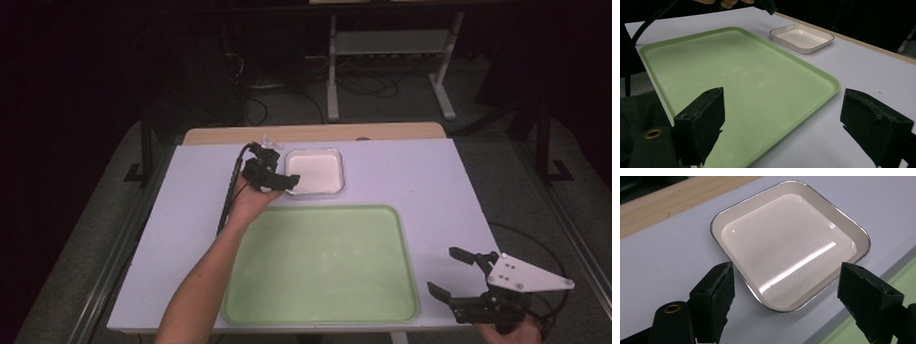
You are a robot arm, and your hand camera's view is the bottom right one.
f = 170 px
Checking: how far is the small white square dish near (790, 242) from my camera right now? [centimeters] 22.2
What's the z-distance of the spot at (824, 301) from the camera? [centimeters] 18.3
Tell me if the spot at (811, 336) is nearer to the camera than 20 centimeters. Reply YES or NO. YES.
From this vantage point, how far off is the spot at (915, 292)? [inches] 7.2
